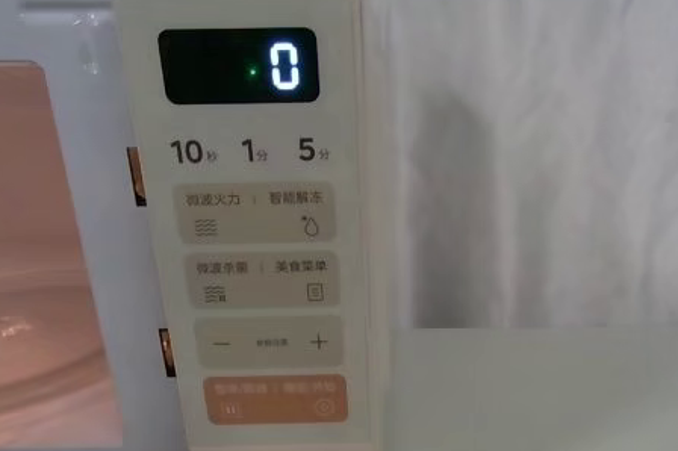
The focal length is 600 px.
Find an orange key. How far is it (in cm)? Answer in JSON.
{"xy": [274, 403], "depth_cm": 24.9}
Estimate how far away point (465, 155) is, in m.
0.55
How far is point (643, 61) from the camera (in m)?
0.52
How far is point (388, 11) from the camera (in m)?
0.51
